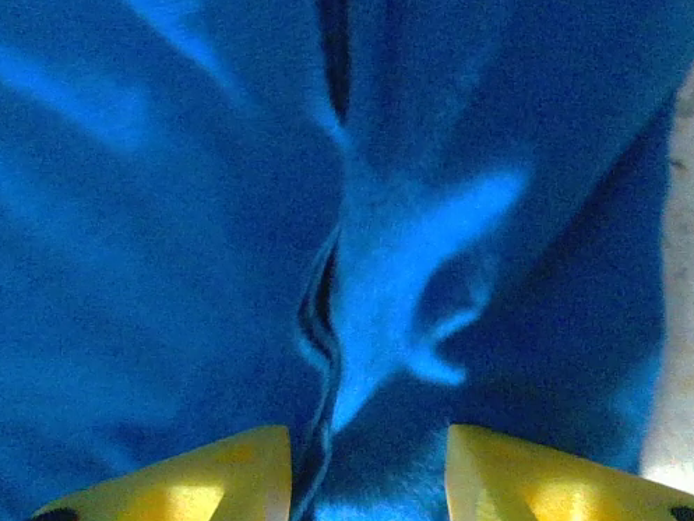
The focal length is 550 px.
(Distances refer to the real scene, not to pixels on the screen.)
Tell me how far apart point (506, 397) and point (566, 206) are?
0.034 m

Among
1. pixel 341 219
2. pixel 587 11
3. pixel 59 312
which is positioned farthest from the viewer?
pixel 59 312

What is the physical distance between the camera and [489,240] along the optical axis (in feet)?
0.286

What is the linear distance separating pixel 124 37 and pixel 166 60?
0.010 metres

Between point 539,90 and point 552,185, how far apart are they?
0.047 feet

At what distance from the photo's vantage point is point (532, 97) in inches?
3.18

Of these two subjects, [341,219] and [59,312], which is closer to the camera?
[341,219]

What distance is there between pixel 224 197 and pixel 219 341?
31mm

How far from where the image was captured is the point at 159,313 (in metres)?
0.117

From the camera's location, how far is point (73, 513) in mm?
65

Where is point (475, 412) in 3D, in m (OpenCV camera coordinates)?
(0.023, 0.027, 0.096)

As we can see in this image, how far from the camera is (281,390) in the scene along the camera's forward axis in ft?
0.366

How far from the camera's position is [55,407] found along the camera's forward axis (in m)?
0.135

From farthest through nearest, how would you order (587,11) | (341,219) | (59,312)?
(59,312) > (341,219) > (587,11)

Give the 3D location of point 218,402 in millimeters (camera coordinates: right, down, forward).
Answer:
(-27, 31, 119)

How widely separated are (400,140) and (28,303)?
0.096 meters

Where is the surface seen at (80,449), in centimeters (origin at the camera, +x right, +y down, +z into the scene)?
(-6.6, 4.7, 13.7)

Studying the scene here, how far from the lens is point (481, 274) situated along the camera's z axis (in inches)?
3.50

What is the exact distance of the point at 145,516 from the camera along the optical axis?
0.071 m

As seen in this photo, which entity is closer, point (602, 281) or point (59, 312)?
point (602, 281)

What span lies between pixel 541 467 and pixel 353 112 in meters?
0.060

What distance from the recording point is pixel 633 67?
2.98 inches
